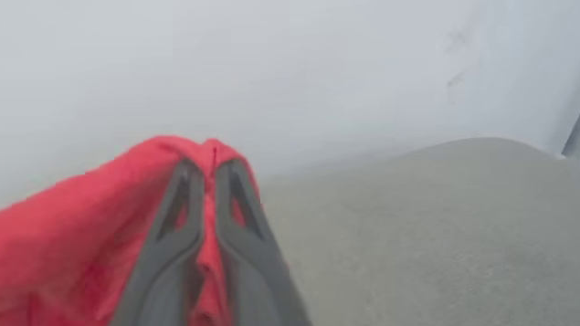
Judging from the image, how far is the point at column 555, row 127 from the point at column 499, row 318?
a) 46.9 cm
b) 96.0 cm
b
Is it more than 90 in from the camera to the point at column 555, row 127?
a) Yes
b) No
b
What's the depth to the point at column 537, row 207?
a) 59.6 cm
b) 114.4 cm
a
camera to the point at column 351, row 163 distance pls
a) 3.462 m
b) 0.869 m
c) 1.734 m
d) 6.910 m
b
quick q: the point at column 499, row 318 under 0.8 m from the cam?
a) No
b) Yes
b
